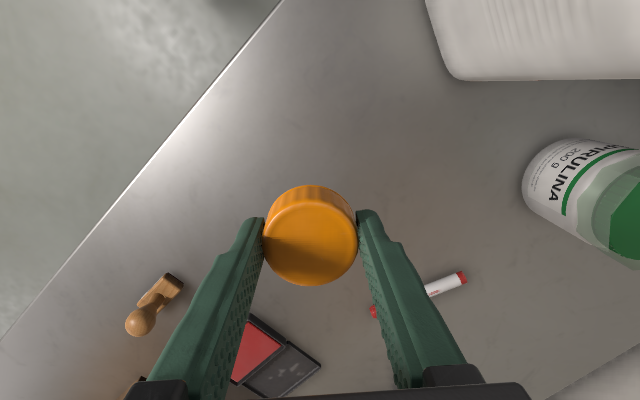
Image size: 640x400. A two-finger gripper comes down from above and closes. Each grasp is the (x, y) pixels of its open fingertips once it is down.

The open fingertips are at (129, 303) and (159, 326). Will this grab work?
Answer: Yes

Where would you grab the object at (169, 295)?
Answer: [[129, 300], [165, 324]]

